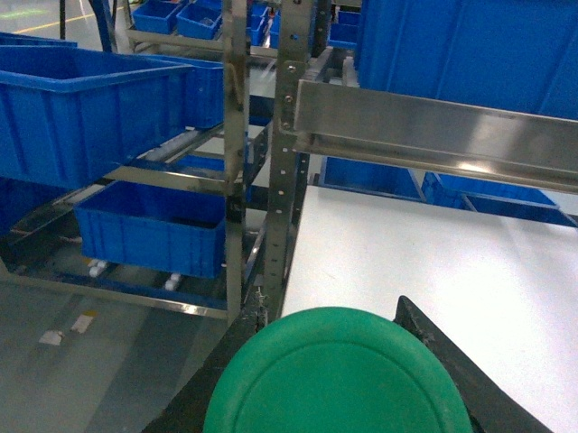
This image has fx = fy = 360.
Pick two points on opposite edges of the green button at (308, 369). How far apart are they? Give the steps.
Actual size ≈ 4.2 cm
Opposite edges: (224, 369), (445, 369)
Apparent size = 445 - 224 = 221 px
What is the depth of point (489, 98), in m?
0.49
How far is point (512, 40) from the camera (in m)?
0.45
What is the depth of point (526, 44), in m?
0.45
